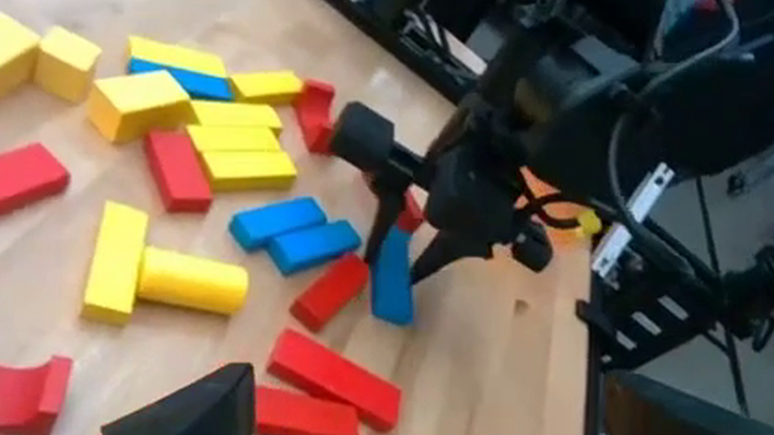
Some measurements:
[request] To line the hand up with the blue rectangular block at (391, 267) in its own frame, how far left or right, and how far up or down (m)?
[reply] 0.003 metres to the right, 0.083 metres down
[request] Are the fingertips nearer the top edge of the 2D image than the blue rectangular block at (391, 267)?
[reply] no
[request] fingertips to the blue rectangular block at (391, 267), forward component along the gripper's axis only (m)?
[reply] ~0.358 metres
